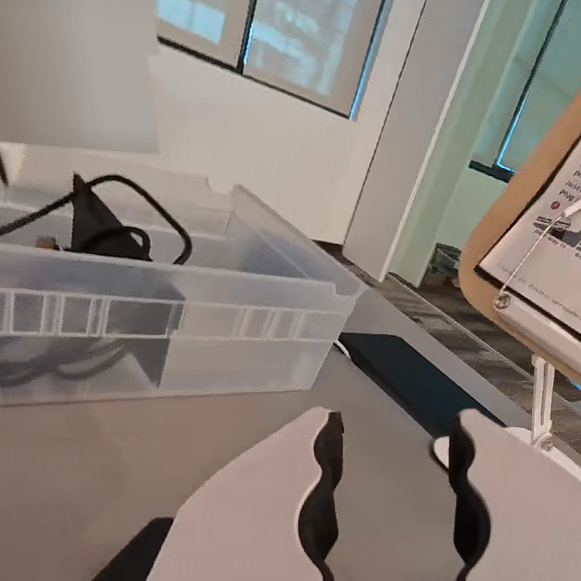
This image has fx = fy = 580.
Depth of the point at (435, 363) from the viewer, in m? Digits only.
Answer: 0.641
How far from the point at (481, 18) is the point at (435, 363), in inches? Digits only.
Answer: 120.2
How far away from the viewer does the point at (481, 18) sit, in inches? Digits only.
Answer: 127.2
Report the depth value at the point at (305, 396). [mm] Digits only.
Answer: 484
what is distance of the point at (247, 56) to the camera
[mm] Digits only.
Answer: 3251
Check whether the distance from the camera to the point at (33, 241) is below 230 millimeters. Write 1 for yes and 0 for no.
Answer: 0
